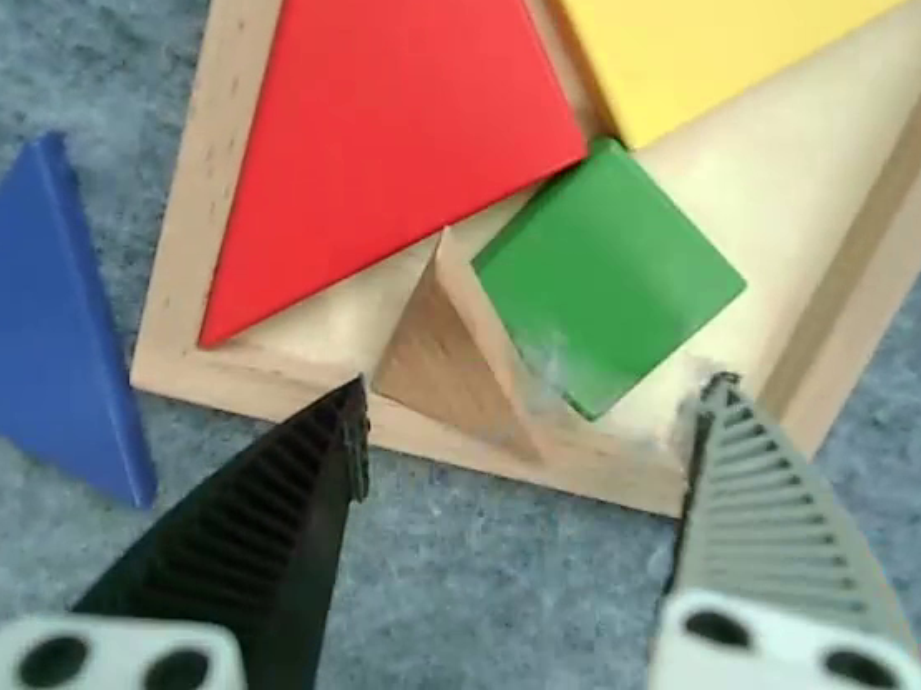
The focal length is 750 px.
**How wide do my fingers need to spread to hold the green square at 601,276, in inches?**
roughly 1.3 in

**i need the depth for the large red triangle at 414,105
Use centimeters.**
It's about 11.1 cm away.

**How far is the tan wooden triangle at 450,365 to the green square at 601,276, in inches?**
Approximately 1.1 in.

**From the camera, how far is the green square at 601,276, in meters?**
About 0.121 m from the camera.

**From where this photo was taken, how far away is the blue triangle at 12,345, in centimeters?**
Estimated at 11.9 cm.

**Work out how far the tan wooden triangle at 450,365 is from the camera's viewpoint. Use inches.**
Around 4.8 in.

